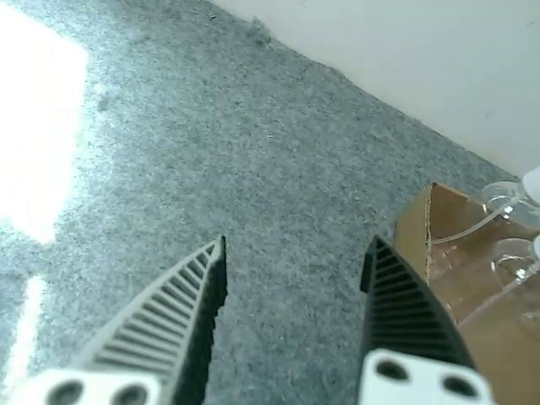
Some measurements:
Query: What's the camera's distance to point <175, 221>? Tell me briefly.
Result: Point <175, 221> sits 0.261 m from the camera.
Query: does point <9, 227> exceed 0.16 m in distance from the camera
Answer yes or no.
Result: Yes
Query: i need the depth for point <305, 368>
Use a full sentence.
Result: From where the picture was taken, point <305, 368> is about 0.227 m away.
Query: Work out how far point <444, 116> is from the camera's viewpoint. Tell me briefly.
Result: By my estimate, point <444, 116> is 0.497 m from the camera.
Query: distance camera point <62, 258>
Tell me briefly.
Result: Point <62, 258> sits 0.227 m from the camera.
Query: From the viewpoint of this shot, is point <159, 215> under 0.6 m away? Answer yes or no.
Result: Yes
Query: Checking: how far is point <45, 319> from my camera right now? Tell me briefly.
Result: Point <45, 319> sits 0.205 m from the camera.
